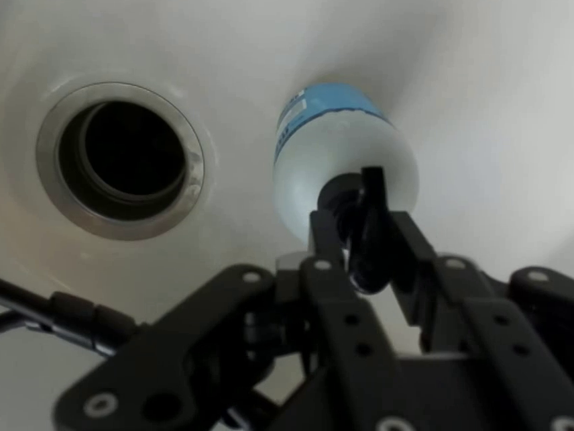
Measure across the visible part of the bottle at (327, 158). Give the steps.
Physical size ≈ 5.9 cm
Edges: (272, 175), (400, 136)
Apparent size = √((400 − 272)² + (175 − 136)²) = 134 px
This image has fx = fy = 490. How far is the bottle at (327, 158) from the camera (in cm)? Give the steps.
Depth = focal length × physical size / apparent size = 490 × 5.9 / 134 = 21.6 cm
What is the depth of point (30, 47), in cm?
30.9
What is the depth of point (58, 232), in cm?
35.7
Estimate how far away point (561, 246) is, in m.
0.348
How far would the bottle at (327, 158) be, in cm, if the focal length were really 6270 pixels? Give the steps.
Depth = focal length × physical size / apparent size = 6270 × 5.9 / 134 = 276.1 cm
